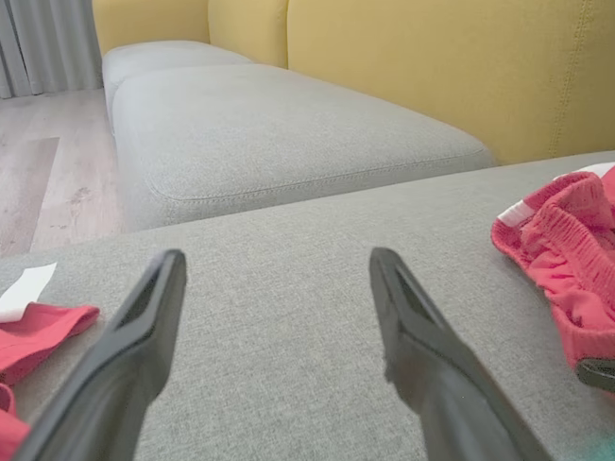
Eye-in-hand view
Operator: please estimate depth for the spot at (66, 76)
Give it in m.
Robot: roughly 3.125 m
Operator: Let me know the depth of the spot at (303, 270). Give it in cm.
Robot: roughly 31.9 cm
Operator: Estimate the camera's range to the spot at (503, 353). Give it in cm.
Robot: roughly 24.7 cm
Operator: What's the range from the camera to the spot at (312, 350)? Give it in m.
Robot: roughly 0.248 m
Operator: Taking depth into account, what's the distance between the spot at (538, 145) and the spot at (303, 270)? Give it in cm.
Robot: roughly 57.5 cm
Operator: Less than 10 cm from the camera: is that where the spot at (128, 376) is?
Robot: yes
